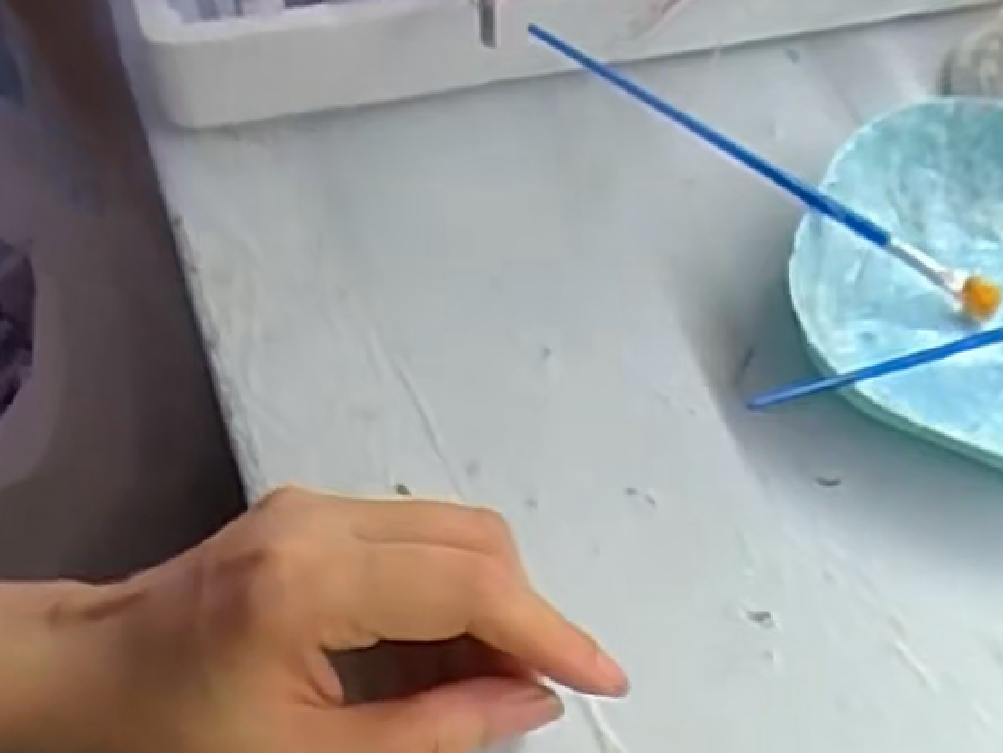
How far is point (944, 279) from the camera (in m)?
0.37
